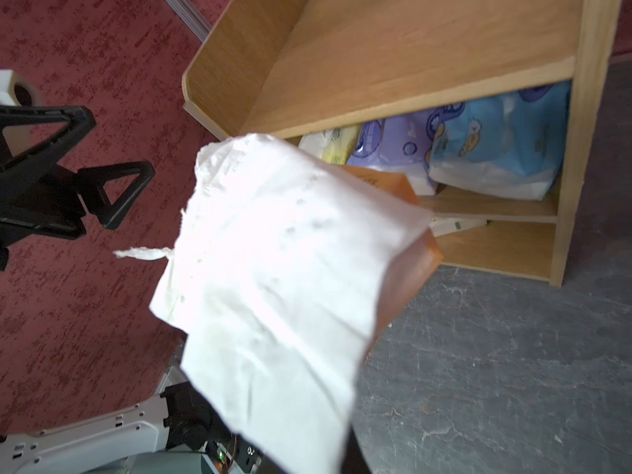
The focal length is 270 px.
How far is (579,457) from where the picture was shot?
28.7 cm

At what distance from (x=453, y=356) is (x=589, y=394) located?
135 mm

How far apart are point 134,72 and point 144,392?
78.6 centimetres

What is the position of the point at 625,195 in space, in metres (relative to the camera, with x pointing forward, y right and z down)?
(0.350, 0.401, -0.050)

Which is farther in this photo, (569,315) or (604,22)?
(569,315)

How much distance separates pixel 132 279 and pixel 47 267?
16.1 centimetres

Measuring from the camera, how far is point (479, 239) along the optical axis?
1.345ft

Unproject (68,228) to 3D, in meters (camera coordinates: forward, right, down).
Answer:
(0.263, -0.251, -0.008)

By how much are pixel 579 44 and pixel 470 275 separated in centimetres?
34.1

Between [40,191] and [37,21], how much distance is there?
1.868 ft

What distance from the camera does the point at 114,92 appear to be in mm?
617

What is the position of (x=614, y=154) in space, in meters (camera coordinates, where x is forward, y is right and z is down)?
(0.374, 0.414, -0.107)

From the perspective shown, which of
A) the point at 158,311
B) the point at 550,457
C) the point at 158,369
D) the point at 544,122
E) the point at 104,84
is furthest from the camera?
the point at 158,369

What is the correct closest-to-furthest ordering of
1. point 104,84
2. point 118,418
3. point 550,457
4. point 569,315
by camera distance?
point 550,457 → point 569,315 → point 118,418 → point 104,84

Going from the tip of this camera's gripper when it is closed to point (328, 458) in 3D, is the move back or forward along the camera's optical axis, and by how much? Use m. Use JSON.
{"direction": "back", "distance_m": 0.037}

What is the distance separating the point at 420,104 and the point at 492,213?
0.486ft

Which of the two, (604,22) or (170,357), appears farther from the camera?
(170,357)

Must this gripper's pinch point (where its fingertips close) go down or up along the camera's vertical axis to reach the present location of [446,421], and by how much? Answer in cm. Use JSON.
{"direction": "down", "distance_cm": 18.0}

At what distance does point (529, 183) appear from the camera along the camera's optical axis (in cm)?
22.8

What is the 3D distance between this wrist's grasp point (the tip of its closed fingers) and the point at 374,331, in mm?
50

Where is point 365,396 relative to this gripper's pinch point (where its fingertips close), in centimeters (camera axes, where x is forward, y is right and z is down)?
(33.4, 8.0, 18.8)

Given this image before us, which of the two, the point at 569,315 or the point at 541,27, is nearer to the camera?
the point at 541,27

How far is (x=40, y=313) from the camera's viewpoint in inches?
22.19

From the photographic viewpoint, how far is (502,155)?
23.0 centimetres

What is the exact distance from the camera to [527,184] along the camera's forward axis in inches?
9.01

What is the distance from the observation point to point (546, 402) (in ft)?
1.037

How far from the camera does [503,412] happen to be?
0.333 metres
